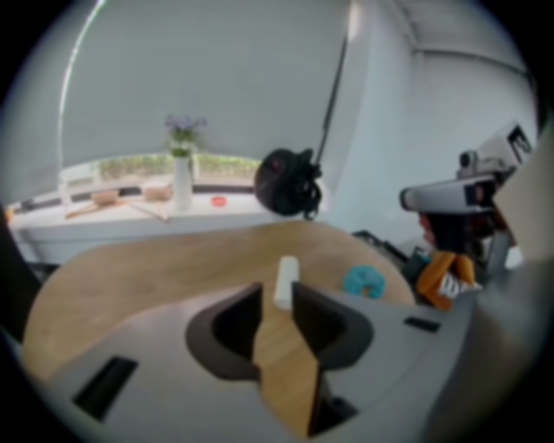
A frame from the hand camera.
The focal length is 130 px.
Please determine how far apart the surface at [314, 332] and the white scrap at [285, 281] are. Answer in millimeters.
154
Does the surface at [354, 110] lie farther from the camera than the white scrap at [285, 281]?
Yes
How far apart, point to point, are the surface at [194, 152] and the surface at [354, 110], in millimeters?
993
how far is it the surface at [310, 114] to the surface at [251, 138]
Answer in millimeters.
459
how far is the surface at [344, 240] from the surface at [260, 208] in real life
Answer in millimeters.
452
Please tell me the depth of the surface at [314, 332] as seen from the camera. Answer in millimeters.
70
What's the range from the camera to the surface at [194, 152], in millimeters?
483
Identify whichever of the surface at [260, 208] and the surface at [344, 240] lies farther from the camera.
surface at [260, 208]
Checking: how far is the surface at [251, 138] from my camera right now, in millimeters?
664
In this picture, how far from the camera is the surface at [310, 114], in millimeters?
727
